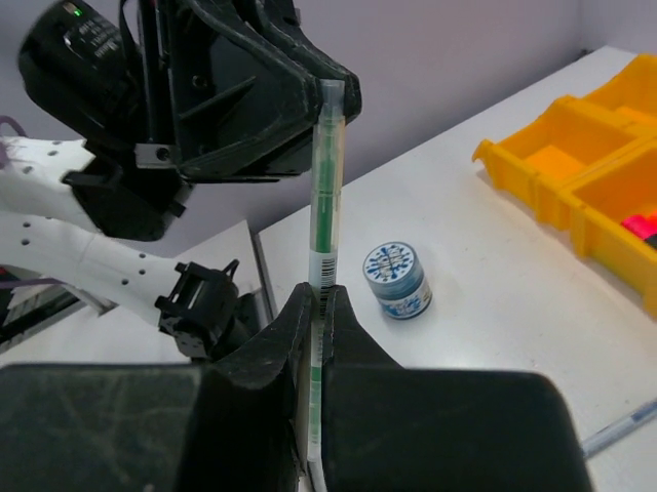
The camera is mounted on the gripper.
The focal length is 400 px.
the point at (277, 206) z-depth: 763 millimeters.
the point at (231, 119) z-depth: 162 millimeters.
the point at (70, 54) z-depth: 214 millimeters.
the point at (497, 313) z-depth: 439 millimeters.
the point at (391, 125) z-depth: 728 millimeters.
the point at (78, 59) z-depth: 216 millimeters.
